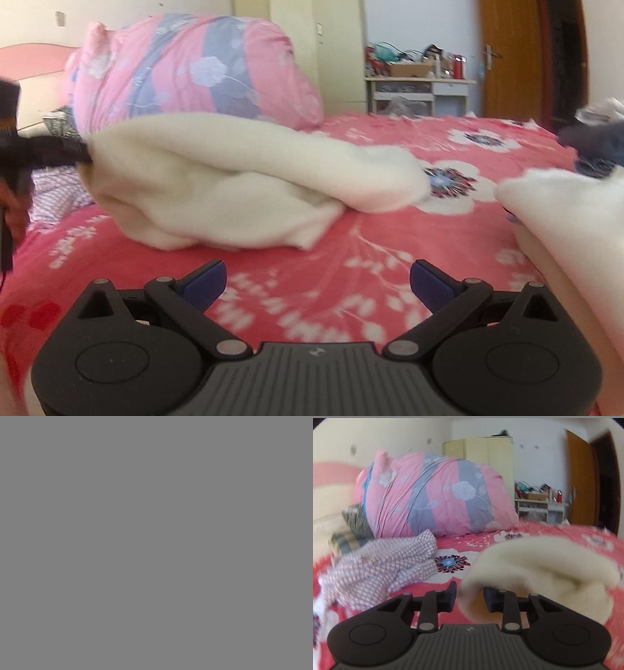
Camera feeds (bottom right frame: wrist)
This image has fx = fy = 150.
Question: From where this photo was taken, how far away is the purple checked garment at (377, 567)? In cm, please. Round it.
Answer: Approximately 30 centimetres.

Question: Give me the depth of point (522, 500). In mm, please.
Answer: Approximately 1924 millimetres.

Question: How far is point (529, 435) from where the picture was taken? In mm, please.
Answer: Approximately 1779 millimetres.

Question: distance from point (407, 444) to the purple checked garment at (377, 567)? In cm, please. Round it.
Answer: Approximately 150 centimetres.

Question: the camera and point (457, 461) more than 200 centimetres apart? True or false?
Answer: False.

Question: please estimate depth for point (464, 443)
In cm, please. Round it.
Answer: Approximately 171 centimetres.

